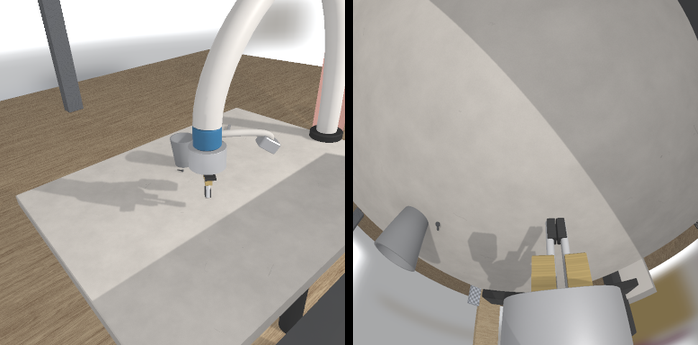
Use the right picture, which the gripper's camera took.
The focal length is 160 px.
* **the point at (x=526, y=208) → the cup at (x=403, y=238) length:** 16 cm
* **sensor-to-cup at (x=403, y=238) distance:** 15 cm
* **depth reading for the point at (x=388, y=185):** 18 cm
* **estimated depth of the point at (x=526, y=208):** 18 cm
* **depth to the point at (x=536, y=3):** 7 cm
